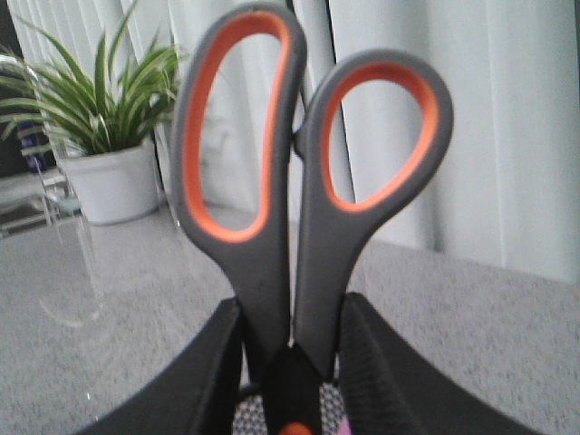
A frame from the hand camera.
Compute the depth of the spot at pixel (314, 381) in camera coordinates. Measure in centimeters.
about 11 centimeters
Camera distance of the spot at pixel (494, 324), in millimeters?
about 362 millimeters
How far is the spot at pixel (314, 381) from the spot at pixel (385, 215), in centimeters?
about 4 centimeters
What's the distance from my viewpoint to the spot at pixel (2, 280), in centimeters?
about 65 centimeters
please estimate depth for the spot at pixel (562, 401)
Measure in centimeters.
about 27 centimeters
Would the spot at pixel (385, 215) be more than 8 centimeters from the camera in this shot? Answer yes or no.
yes
